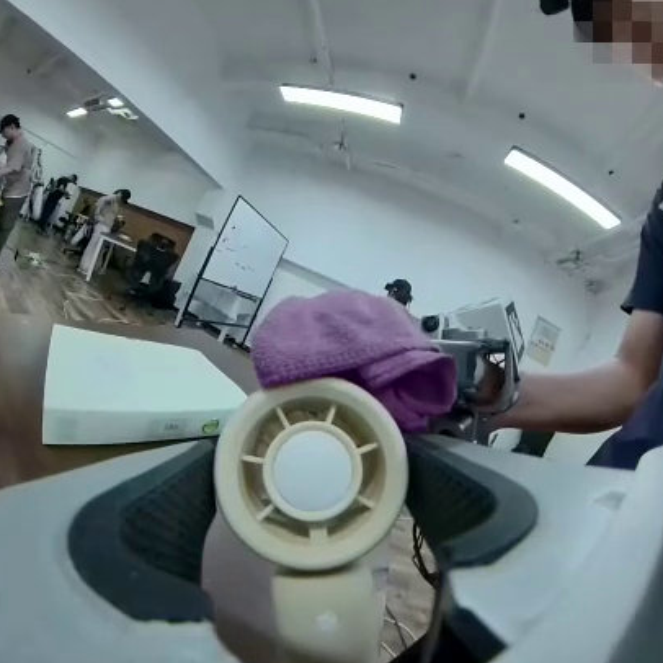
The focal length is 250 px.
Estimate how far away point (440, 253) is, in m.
2.878
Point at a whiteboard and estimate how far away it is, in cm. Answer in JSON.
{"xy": [250, 247], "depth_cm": 272.0}
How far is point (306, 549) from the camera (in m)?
0.063
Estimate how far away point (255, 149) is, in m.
3.532
